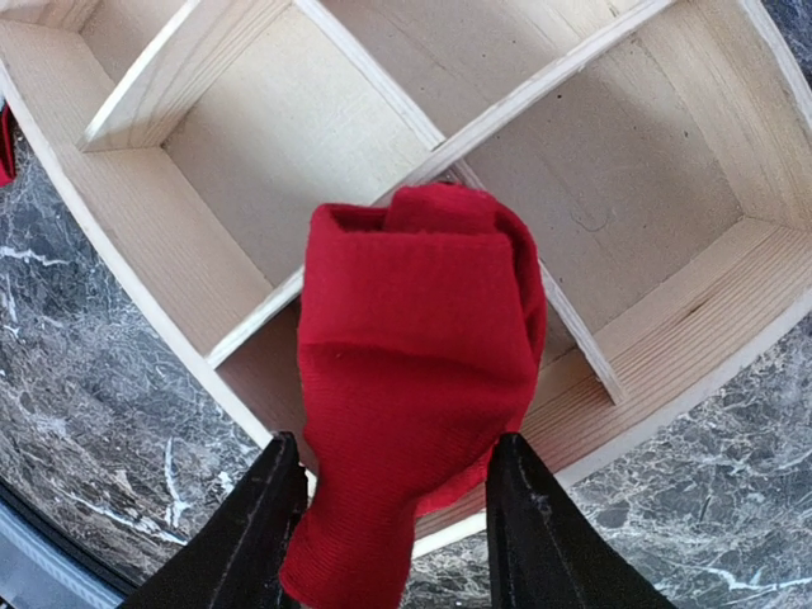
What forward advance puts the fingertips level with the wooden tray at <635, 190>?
Around 6.8 centimetres.
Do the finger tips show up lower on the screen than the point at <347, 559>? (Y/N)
N.
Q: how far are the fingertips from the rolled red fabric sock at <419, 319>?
Around 2.9 centimetres.
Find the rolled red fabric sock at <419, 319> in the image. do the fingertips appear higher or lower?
Lower.
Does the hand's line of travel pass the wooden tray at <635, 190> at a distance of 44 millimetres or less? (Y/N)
N.
